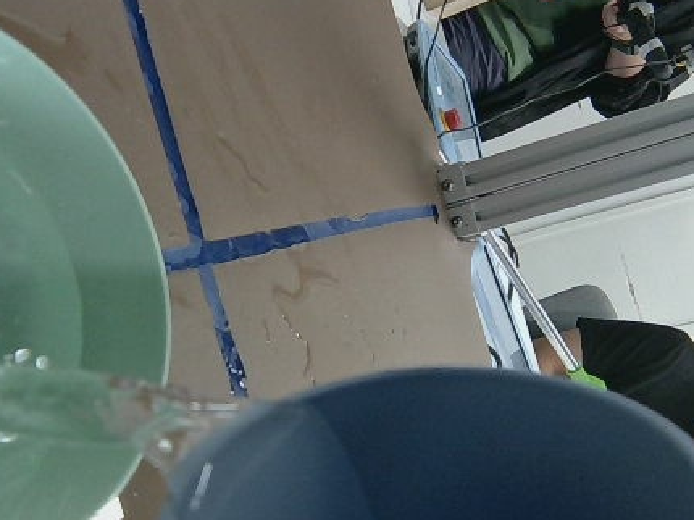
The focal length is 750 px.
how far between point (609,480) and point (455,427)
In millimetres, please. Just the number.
31

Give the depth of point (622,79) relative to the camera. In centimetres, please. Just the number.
159.1

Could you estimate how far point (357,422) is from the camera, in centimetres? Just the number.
15.1

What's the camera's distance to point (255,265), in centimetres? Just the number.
34.0

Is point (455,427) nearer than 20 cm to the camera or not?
yes

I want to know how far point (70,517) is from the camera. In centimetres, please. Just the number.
16.3

